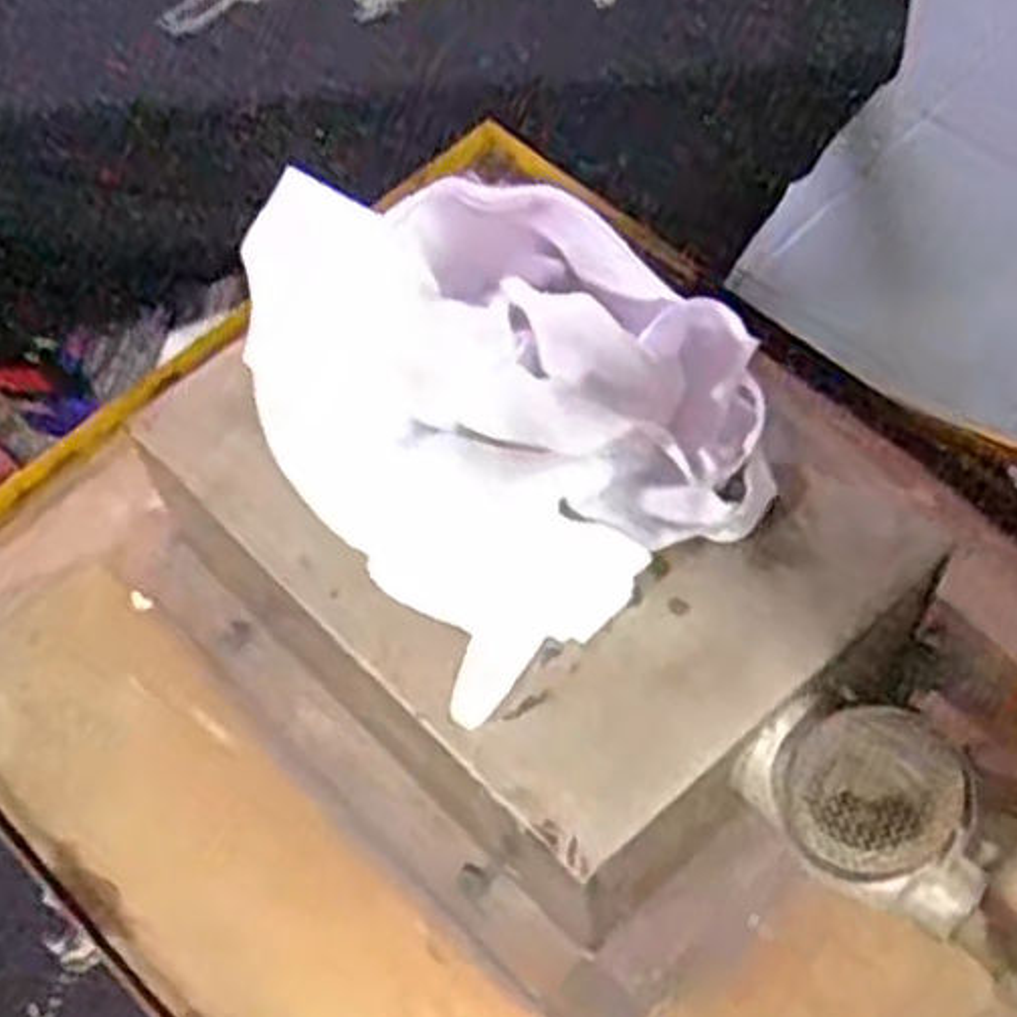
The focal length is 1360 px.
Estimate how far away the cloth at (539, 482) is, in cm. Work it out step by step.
Opposite edges: (285, 170), (601, 630)
Physical size ~ 15.5 cm
Size in pixels = sqrt((601 - 285)**2 + (630 - 170)**2) = 558 px
Depth = focal length * physical size / size in pixels = 1360 * 15.5 / 558 = 37.8 cm
